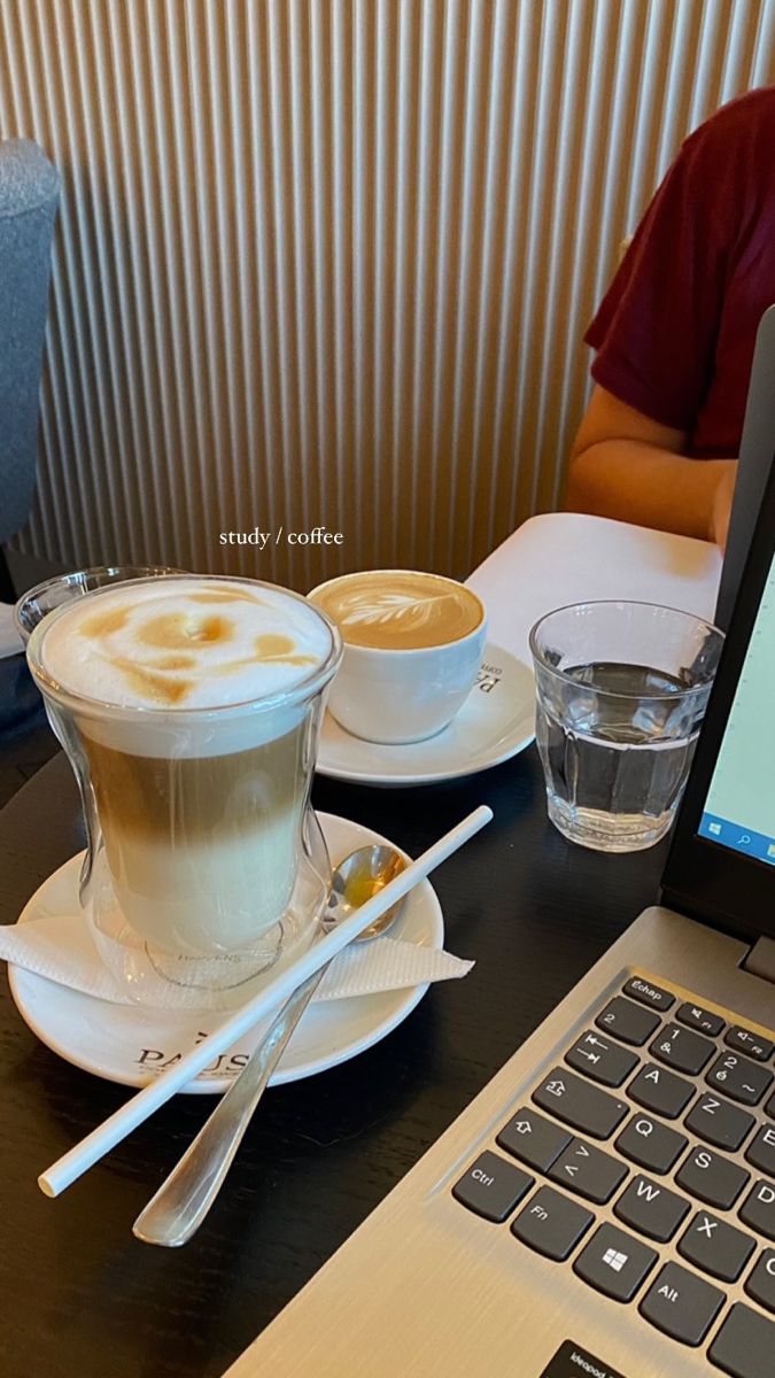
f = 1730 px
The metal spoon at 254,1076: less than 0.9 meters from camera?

yep

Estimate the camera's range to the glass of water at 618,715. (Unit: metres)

0.651 meters

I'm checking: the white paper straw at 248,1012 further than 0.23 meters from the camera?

yep

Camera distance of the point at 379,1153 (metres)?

0.515 meters

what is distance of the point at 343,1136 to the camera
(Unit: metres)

0.521 meters

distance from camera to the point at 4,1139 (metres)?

0.518 meters

